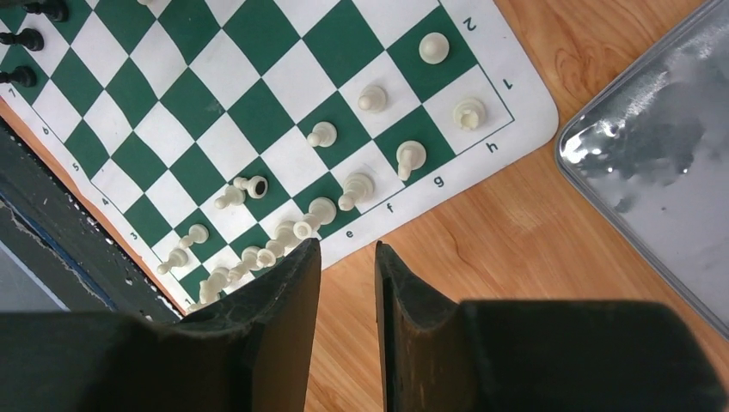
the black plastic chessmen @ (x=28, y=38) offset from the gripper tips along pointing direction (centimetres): 18
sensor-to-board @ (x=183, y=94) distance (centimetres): 26
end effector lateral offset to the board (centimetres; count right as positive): -12
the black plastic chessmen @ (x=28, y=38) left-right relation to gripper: left
